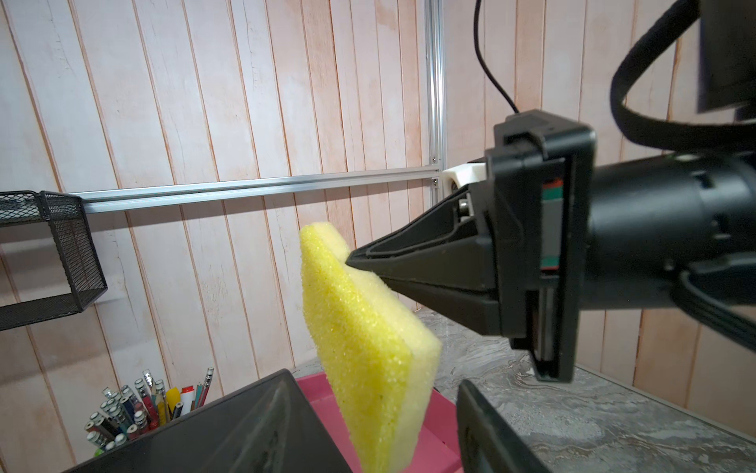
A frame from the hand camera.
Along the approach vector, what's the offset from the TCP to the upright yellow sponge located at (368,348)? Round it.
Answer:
Around 1 cm.
